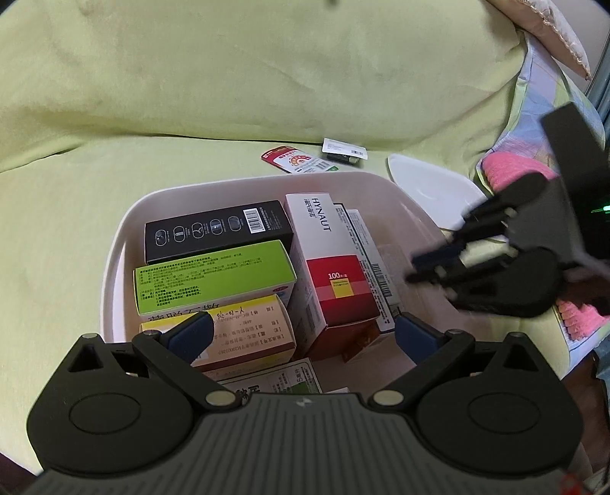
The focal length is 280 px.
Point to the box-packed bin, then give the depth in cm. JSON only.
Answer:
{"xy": [118, 259], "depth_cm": 18.0}

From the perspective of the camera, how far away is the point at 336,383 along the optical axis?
255mm

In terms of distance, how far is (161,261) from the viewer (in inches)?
7.76

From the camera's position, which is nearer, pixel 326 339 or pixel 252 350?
pixel 252 350

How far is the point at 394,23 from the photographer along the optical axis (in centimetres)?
35.7

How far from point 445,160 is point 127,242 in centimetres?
67.6

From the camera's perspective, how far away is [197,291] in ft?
0.617

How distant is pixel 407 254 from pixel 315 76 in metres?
0.340

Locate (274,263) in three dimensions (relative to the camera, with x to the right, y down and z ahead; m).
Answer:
(-0.024, 0.010, 0.214)

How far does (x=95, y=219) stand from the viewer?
335mm

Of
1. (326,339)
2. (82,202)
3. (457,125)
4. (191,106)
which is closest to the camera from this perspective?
(326,339)

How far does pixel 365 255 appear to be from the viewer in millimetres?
253

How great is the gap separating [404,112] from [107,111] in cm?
57.9

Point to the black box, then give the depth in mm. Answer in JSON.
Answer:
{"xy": [217, 230], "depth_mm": 223}

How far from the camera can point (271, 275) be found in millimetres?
208

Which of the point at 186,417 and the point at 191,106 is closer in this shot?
the point at 186,417

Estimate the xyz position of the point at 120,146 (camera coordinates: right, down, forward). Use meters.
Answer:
(-0.365, -0.204, 0.449)

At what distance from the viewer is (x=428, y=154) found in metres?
0.603

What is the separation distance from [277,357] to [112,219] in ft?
1.054
